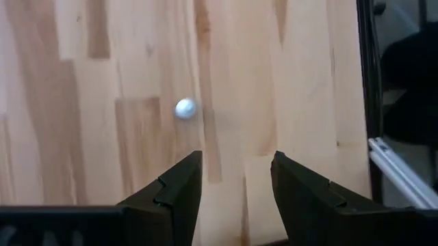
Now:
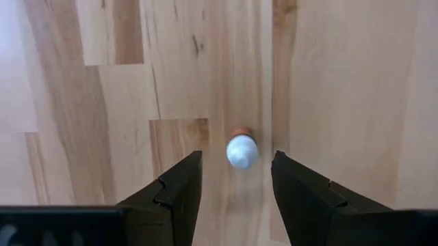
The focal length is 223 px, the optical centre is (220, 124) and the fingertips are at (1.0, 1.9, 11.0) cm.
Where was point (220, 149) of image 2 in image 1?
[168, 117]
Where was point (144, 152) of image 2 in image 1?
[110, 124]
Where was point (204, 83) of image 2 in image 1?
[155, 74]
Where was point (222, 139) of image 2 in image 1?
[170, 110]
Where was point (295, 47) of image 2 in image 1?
[211, 55]
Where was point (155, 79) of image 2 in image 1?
[119, 71]
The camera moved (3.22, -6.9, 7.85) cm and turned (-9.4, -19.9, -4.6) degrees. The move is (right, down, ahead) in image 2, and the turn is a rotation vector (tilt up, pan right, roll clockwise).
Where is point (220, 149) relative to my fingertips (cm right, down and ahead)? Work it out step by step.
Match in image 1: (168, 117)
Lens distortion: small
Without the rotation = (168, 117) rotated by (9.4, 19.9, 4.6) degrees = (249, 79)
Disparity in y = 79 - 149 = -70 px
Pixels from centre = 79 - 124 = -45 px
Depth = (focal length * move down - pixels from centre * move ahead) / disparity = (223 * (-6.9) - (-45) * 7.85) / (-70) = (-1538.7 - (-353.25)) / (-70) = -1185.45 / (-70) = 16.9 cm
Right of the camera = (x - centre x) * depth / focal length = (220 - 220) * 16.9 / 223 = 0.0 cm
Down from the camera = (y - centre y) * depth / focal length = (149 - 124) * 16.9 / 223 = 1.9 cm
Offset = (right, down, depth) - fingertips = (0.0, 1.9, 16.9) - (1.0, 1.9, 11.0) = (-1.0, 0.0, 5.9) cm
Between the fingers? no
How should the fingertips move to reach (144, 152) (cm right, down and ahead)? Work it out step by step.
Match in image 1: (110, 124)
Lens distortion: small
Without the rotation = (110, 124) rotated by (9.4, 19.9, 4.6) degrees = (196, 83)
Disparity in y = 83 - 152 = -69 px
Pixels from centre = 83 - 124 = -41 px
Depth = (focal length * move down - pixels from centre * move ahead) / disparity = (223 * (-6.9) - (-41) * 7.85) / (-69) = (-1538.7 - (-321.85)) / (-69) = -1216.85 / (-69) = 17.6 cm
Right of the camera = (x - centre x) * depth / focal length = (144 - 220) * 17.6 / 223 = -6.0 cm
Down from the camera = (y - centre y) * depth / focal length = (152 - 124) * 17.6 / 223 = 2.2 cm
Offset = (right, down, depth) - fingertips = (-6.0, 2.2, 17.6) - (1.0, 1.9, 11.0) = (-7.0, 0.3, 6.6) cm
Between the fingers? no
